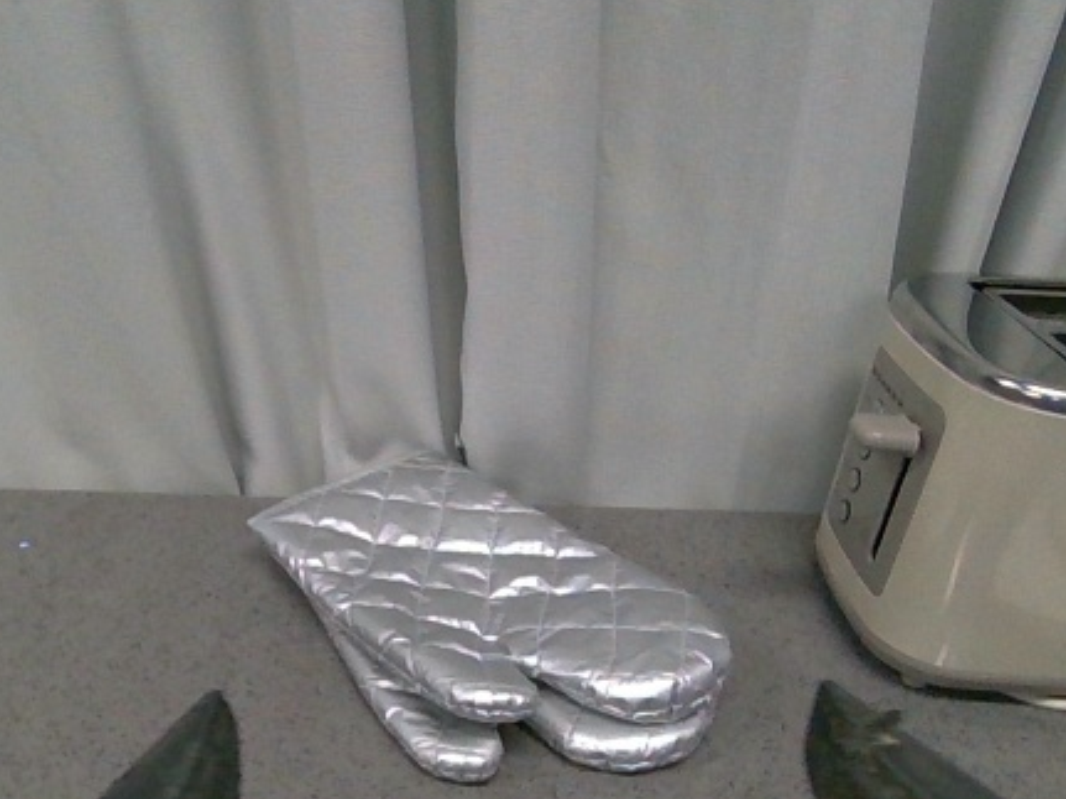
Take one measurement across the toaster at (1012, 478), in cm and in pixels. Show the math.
True size ≈ 23.3 cm
Edge pixels: (1012, 280), (1012, 693)
Apparent size = 693 - 280 = 413 px
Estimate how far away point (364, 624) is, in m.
0.513
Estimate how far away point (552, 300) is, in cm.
59.2
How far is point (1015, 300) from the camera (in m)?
0.542
